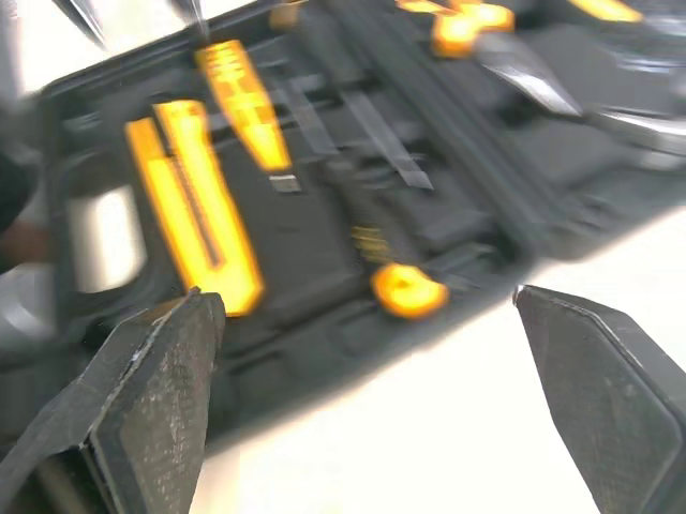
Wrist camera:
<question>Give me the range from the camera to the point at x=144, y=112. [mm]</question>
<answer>237 mm</answer>
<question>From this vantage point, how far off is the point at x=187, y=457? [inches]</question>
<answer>2.9 in</answer>
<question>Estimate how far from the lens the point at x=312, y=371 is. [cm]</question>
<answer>16.0 cm</answer>
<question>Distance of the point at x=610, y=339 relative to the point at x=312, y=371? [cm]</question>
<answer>11.3 cm</answer>
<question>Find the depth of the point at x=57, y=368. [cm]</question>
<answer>15.7 cm</answer>
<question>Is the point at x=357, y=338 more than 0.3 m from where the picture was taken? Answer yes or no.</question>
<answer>no</answer>
